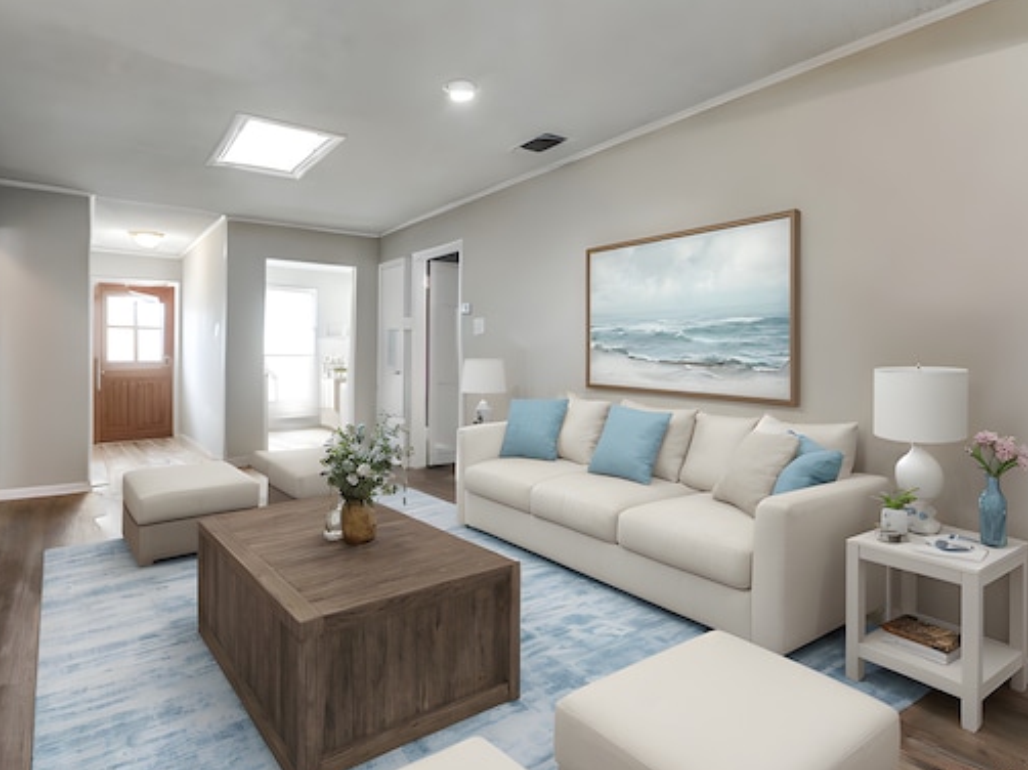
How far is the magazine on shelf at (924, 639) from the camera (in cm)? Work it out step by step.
Endpoints: (883, 623), (960, 654)
True size ~ 29.7 cm
Size in the image = sqrt((960 - 883)**2 + (654 - 623)**2) = 83 px
Focal length ~ 610 px
Depth = focal length * true size / size in the image = 610 * 29.7 / 83 = 218.3 cm
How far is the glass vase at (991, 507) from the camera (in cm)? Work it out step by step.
Endpoints: (991, 475), (993, 548)
True size ~ 25.5 cm
Size in the image = sqrt((993 - 991)**2 + (548 - 475)**2) = 73 px
Depth = focal length * true size / size in the image = 610 * 25.5 / 73 = 213.1 cm
